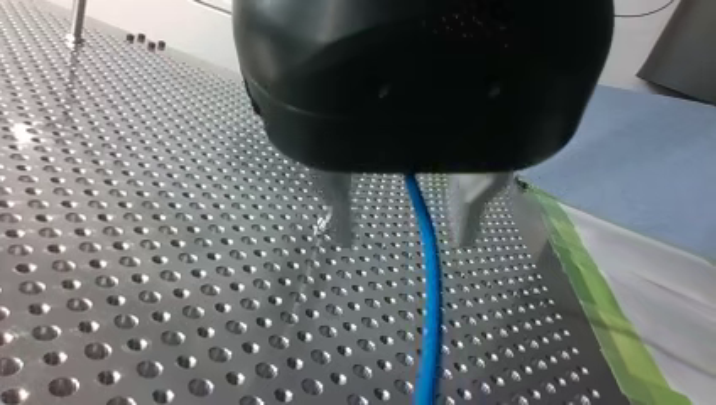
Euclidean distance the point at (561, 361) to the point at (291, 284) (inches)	6.5
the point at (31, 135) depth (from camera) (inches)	12.9
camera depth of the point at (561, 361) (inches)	11.9
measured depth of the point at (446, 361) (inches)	10.3
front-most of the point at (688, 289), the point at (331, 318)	point at (331, 318)
